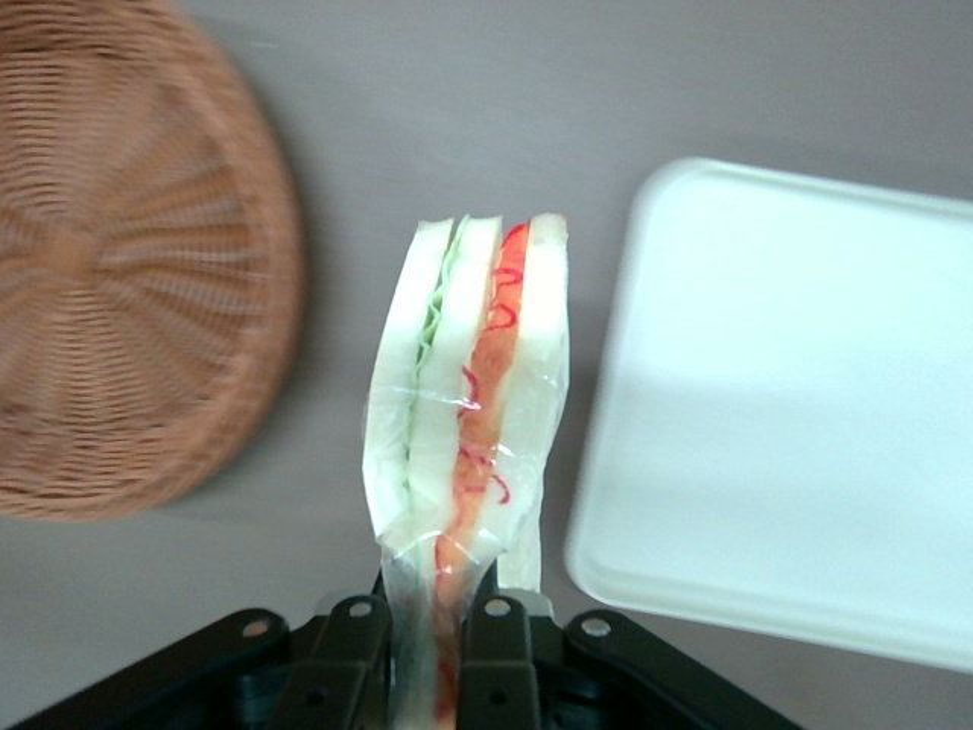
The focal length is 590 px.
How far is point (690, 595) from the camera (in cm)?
36.6
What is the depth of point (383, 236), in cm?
33.8
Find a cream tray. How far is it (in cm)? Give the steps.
Location: (789, 411)
Endpoints: (765, 633), (839, 183)
Size in the image = √((839 - 765)² + (633 - 183)²) = 456 px
Actual size ≈ 27.1 cm
Distance from the camera = focal length · actual size / size in the image = 590 · 27.1 / 456 = 35.1 cm
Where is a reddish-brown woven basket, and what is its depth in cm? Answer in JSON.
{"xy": [123, 274], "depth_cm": 33.6}
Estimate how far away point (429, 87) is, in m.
0.322
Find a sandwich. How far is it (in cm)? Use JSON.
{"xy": [467, 455], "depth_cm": 13.9}
